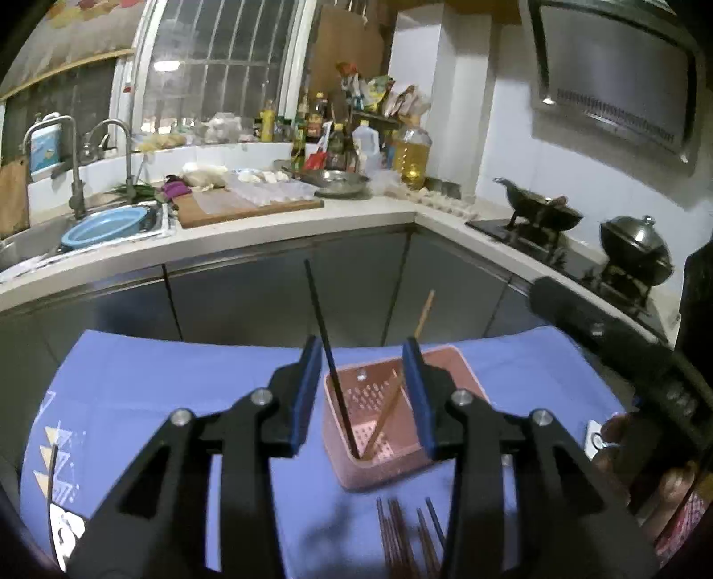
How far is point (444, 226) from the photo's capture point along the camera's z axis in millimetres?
807

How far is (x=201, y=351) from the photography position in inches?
14.68

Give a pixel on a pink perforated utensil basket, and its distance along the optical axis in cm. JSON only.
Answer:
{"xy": [462, 371], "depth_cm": 29.2}

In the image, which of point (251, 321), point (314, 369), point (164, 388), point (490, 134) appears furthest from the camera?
point (490, 134)

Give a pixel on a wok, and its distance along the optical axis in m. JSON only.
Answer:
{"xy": [544, 214], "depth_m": 0.695}

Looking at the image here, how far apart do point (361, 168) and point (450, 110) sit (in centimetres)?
56.7

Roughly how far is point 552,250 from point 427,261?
0.432 metres

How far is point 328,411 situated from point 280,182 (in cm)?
66.8

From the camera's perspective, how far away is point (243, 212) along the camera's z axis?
0.587m

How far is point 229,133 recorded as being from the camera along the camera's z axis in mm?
849

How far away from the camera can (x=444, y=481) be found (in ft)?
0.848

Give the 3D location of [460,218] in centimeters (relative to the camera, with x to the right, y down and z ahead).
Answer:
(33.8, -21.9, 88.3)

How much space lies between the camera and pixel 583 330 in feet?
0.279

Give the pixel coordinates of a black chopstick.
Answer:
(329, 352)

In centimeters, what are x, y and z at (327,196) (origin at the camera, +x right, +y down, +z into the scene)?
(-10.8, -27.1, 84.2)

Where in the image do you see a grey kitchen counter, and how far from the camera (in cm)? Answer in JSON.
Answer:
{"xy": [267, 231], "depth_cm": 58.0}

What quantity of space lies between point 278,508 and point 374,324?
854 mm

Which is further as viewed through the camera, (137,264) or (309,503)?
(137,264)

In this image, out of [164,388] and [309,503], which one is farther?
[164,388]

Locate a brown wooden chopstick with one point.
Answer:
[392, 405]

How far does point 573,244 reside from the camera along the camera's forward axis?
0.871 metres

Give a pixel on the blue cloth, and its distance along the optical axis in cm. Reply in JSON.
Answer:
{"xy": [156, 378], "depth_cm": 30.1}

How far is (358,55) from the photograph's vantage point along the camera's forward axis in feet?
3.350
